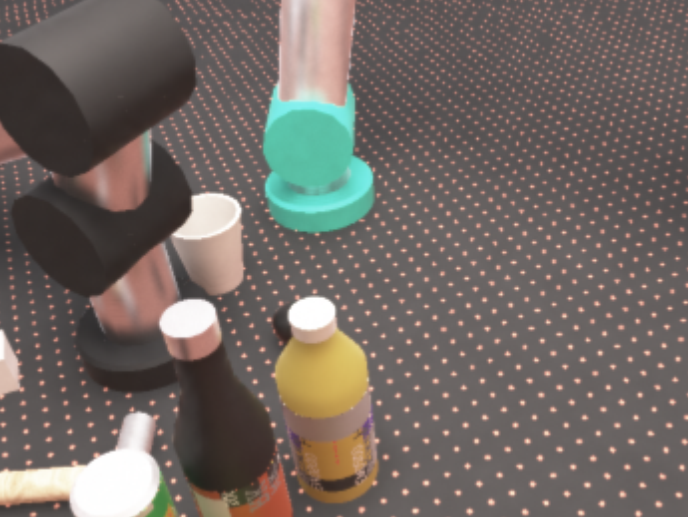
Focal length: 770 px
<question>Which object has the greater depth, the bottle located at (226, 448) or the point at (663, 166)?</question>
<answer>The point at (663, 166)</answer>
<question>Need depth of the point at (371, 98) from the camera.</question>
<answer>Approximately 1090 mm</answer>
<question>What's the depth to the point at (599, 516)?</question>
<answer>Approximately 555 mm</answer>
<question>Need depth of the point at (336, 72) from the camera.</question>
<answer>Approximately 767 mm</answer>
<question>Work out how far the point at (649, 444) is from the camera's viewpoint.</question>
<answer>Approximately 598 mm</answer>
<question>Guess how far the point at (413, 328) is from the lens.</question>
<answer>Approximately 723 mm</answer>
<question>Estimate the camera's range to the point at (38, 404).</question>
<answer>Approximately 694 mm</answer>
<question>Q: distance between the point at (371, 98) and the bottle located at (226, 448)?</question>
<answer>Approximately 732 mm</answer>
